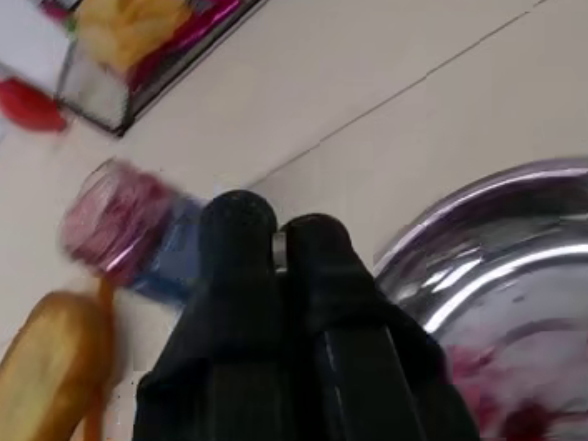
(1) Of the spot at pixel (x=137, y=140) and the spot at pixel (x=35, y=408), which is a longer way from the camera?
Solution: The spot at pixel (x=137, y=140)
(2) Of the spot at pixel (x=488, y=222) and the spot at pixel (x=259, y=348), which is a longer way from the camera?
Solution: The spot at pixel (x=488, y=222)
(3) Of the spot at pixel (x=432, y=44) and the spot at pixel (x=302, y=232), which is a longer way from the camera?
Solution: The spot at pixel (x=432, y=44)
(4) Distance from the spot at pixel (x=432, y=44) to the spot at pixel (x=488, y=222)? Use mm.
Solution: 120 millimetres
